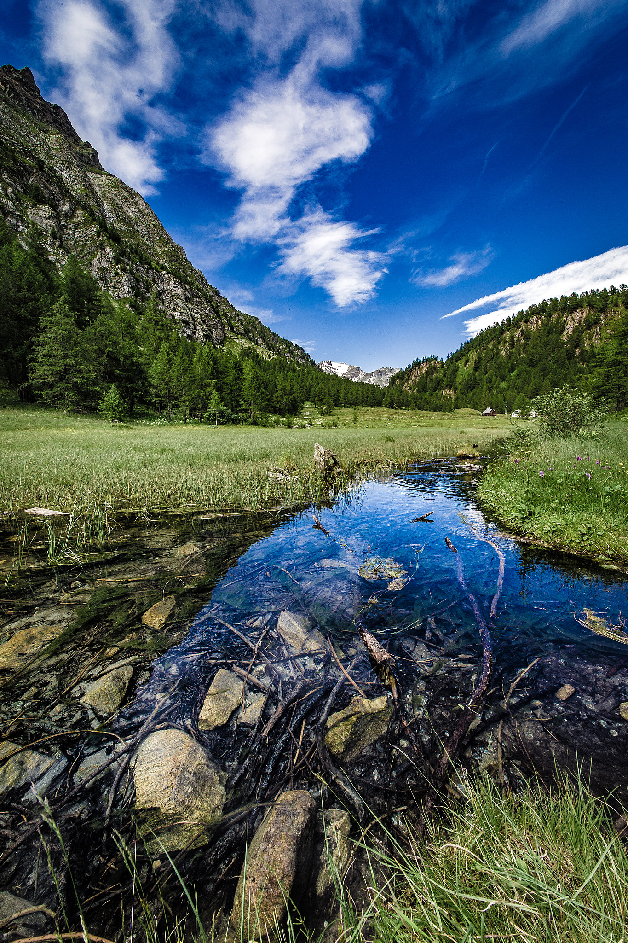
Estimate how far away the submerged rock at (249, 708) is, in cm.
245.9
